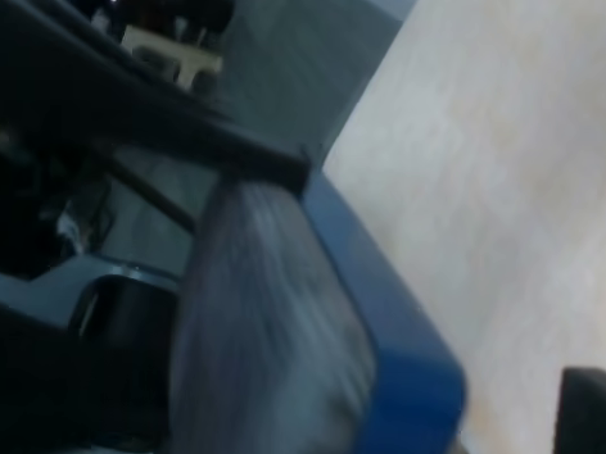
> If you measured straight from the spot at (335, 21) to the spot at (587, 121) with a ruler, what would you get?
About 221.7 centimetres.
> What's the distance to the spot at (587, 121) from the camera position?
About 43.0 centimetres.
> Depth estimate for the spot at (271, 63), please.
About 295.2 centimetres.
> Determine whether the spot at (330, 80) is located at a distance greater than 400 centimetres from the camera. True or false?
False.
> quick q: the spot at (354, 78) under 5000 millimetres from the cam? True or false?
True.
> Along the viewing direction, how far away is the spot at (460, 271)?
About 48.3 centimetres.
